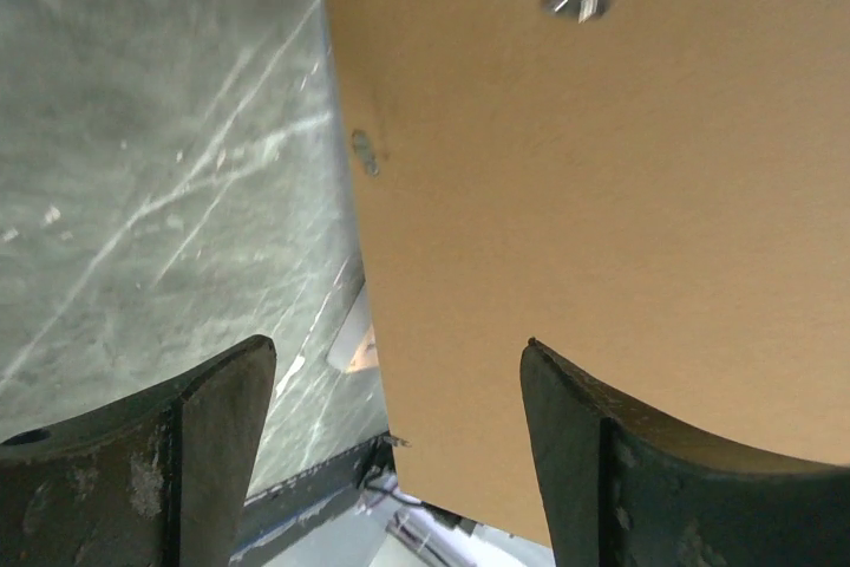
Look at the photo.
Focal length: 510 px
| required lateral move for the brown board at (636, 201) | Right |
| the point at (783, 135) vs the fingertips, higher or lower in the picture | Higher |
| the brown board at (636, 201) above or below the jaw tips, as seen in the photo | Above |
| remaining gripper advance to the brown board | 8.0 centimetres |
